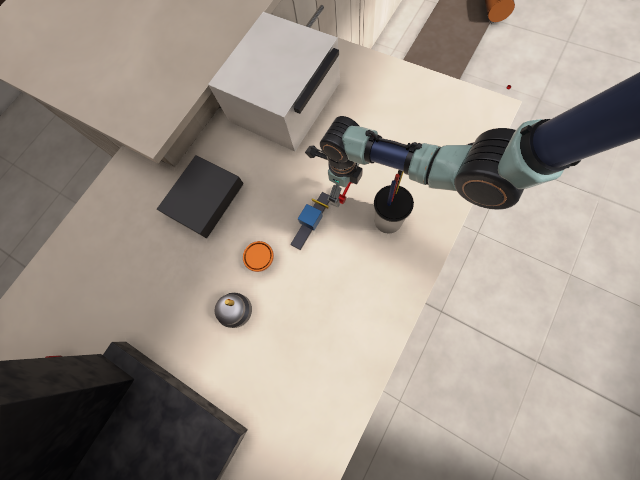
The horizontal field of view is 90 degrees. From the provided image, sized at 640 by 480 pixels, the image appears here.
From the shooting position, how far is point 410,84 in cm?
111.2

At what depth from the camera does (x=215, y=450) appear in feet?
2.58

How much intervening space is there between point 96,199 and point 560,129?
1.29 meters

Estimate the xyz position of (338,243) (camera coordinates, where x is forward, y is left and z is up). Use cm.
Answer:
(97.1, -5.7, -1.1)

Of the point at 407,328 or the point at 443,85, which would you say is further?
the point at 443,85

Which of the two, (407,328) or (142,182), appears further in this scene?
(142,182)

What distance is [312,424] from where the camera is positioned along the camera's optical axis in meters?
0.83

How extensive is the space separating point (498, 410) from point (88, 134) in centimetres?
238.1

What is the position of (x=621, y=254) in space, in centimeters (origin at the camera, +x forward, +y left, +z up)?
(168.1, -159.6, -7.7)

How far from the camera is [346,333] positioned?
0.89 m

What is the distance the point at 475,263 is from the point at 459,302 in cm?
23.7

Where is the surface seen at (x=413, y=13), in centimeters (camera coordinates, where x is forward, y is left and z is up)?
(230.0, -67.7, 164.1)

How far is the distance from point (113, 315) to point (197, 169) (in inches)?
20.58

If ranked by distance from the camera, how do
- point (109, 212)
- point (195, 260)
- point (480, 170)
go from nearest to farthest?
point (480, 170), point (195, 260), point (109, 212)

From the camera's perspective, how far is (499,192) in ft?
1.53

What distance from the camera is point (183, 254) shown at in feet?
3.32

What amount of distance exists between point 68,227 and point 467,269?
180.2 cm

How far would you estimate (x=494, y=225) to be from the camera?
1794 mm

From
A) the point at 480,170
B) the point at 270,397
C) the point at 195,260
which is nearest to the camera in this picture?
the point at 480,170

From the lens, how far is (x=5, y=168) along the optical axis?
7.432 feet

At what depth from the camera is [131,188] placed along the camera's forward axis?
3.621ft

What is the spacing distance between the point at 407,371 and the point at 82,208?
157.9cm

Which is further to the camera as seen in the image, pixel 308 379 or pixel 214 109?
pixel 214 109
